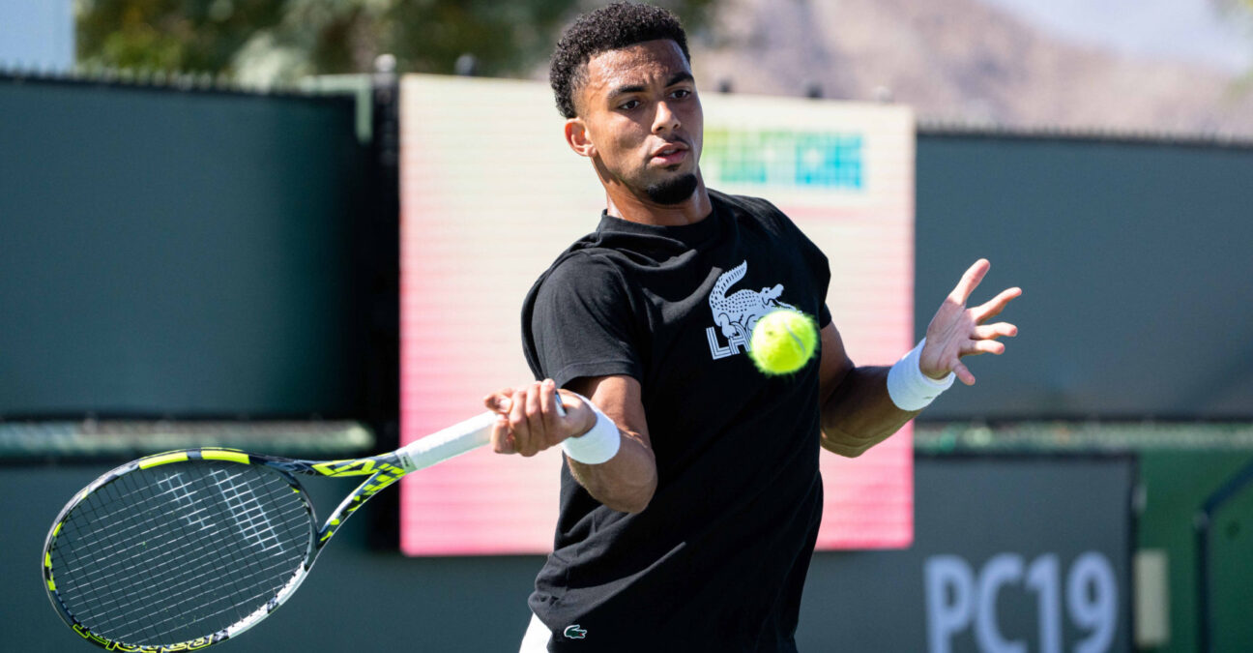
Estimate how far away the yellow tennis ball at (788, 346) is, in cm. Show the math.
Endpoints: (749, 342), (818, 342)
Real size: about 14.3 cm
Size in pixels = 818 - 749 = 69 px
Focal length: about 3000 px
Depth = focal length * real size / size in pixels = 3000 * 14.3 / 69 = 621.7 cm
